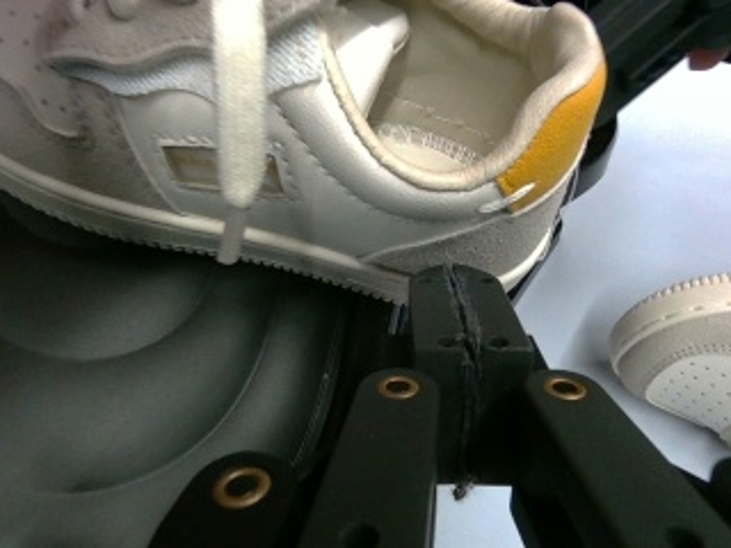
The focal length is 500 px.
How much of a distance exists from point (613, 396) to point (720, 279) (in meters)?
0.08

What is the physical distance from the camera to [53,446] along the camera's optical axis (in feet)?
0.41

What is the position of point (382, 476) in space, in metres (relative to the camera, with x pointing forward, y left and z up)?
(0.054, -0.002, -0.022)

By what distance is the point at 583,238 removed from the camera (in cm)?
28.4

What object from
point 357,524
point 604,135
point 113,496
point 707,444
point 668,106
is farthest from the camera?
point 668,106

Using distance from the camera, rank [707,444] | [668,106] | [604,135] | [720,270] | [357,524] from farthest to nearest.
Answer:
1. [668,106]
2. [720,270]
3. [707,444]
4. [604,135]
5. [357,524]

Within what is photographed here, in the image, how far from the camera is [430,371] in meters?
0.08

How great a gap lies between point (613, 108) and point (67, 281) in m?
0.15

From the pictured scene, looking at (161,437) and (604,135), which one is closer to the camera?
(161,437)

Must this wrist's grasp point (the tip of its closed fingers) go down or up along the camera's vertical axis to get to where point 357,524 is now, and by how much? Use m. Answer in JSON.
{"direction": "down", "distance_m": 0.018}

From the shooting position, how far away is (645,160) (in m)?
0.32

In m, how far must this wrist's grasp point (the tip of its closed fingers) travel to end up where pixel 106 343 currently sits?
0.09

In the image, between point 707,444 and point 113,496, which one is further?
point 707,444

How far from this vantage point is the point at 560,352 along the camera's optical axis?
24.2 centimetres

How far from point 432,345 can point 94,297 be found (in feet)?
0.31

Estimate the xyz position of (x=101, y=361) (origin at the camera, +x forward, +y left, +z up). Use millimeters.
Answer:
(128, 65, -22)

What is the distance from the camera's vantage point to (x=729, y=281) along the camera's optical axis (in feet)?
0.57

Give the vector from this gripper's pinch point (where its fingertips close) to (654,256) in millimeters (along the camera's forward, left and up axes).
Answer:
(161, -147, 16)

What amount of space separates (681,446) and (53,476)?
23.3 cm

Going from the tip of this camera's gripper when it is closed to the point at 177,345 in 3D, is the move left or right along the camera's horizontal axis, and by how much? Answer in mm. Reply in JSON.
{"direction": "left", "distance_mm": 68}

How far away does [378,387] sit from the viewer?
0.07 meters

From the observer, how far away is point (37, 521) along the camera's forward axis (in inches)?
4.67

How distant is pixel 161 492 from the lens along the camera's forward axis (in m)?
0.12

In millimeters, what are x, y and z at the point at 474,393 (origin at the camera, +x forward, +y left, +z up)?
(76, -17, -19)

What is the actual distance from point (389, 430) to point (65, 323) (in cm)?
10.1

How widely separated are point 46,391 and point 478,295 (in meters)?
0.11

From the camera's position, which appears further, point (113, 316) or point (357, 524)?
point (113, 316)
